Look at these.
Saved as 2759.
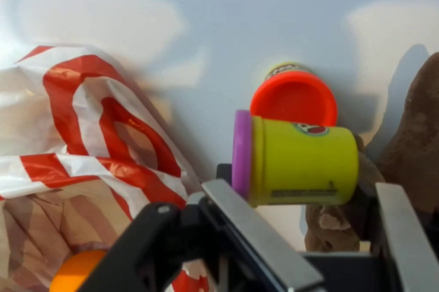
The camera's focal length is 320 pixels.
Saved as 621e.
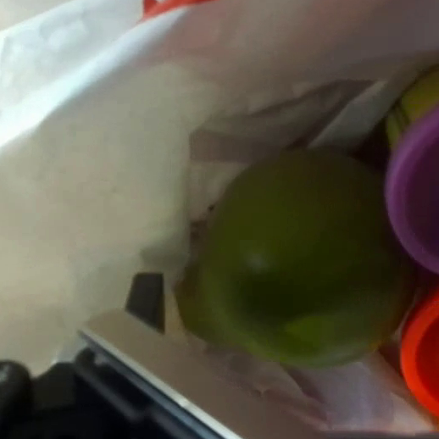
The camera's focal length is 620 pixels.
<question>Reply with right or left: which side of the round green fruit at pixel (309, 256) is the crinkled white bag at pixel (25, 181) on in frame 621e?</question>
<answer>left</answer>
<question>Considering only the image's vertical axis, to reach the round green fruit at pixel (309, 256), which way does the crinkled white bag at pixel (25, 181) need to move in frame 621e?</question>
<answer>down</answer>
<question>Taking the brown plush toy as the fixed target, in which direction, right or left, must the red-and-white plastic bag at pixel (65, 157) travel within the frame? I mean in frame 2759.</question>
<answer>right</answer>
